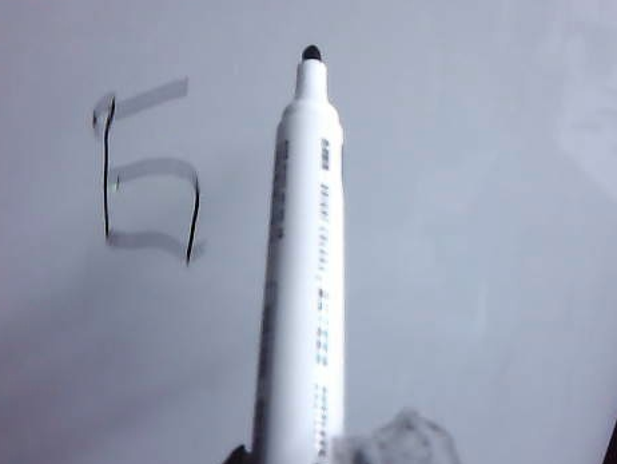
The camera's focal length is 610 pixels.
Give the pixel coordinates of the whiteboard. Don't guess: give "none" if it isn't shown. 484,173
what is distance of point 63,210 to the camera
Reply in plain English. 432 millimetres.
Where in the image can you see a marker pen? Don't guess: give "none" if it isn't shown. 302,304
